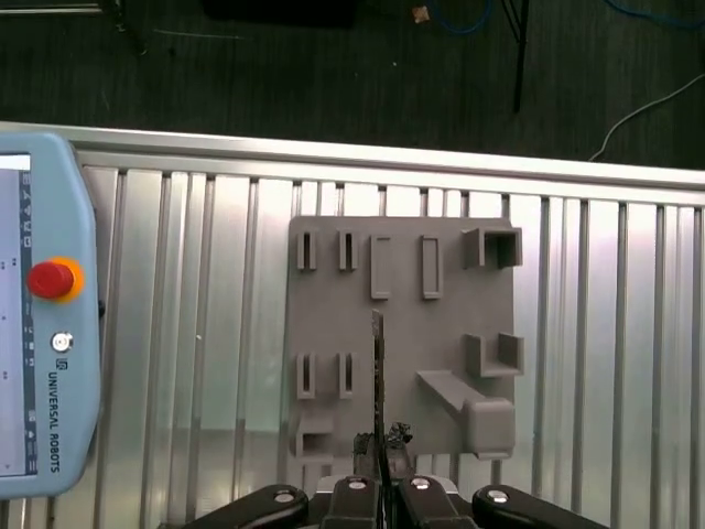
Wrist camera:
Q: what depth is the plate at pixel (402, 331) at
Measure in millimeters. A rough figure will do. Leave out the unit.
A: 398
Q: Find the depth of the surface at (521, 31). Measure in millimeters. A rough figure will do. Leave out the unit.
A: 1144
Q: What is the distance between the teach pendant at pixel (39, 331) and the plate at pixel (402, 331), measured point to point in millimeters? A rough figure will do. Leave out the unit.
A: 302
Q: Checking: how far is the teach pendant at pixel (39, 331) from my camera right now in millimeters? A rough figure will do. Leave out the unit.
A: 347
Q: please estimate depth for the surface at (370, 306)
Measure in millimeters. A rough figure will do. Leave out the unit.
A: 397
